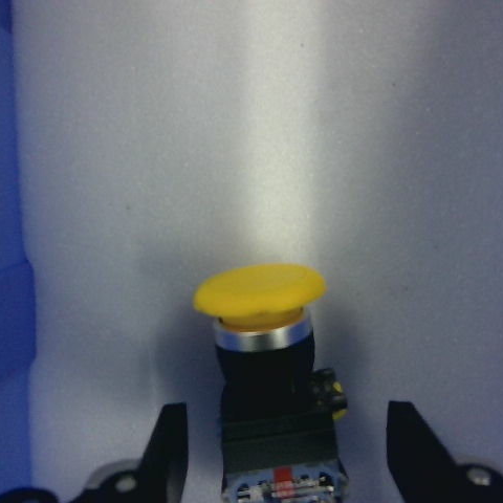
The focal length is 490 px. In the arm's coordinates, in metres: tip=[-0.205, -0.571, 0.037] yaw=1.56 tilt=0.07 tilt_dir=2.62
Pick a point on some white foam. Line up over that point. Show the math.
White foam: pixel (364, 141)
Where the gripper would land: (286, 427)
Error right in the image ≈ 0.027 m
Error up in the image ≈ 0.093 m
Image right, in the arm's axes = (cos(yaw), sin(yaw)) = (cos(1.56), sin(1.56)) = (0.011, 1.000)
Image up, in the arm's axes = (-sin(yaw), cos(yaw)) = (-1.000, 0.011)
Move = error right · image right + error up · image up = 0.027 · (0.011, 1.000) + 0.093 · (-1.000, 0.011) = (-0.093, 0.028) m
New position = tip + move = (-0.205, -0.571) + (-0.093, 0.028) = (-0.298, -0.543) m
Length of the move = √((-0.093)² + 0.028²) = 0.097 m
Lined up already (within 0.02 m)? 0.097 ≥ 0.02, so no
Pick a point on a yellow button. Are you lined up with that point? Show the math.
Yellow button: pixel (254, 298)
Where the gripper would land: (286, 427)
Error right in the image ≈ -0.012 m
Error up in the image ≈ 0.047 m
Image right, in the arm's axes = (cos(yaw), sin(yaw)) = (cos(1.56), sin(1.56)) = (0.011, 1.000)
Image up, in the arm's axes = (-sin(yaw), cos(yaw)) = (-1.000, 0.011)
Move = error right · image right + error up · image up = -0.012 · (0.011, 1.000) + 0.047 · (-1.000, 0.011) = (-0.047, -0.011) m
New position = tip + move = (-0.205, -0.571) + (-0.047, -0.011) = (-0.252, -0.582) m
Length of the move = √((-0.047)² + (-0.011)²) = 0.048 m
Lined up (within 0.02 m)? 0.048 ≥ 0.02, so no
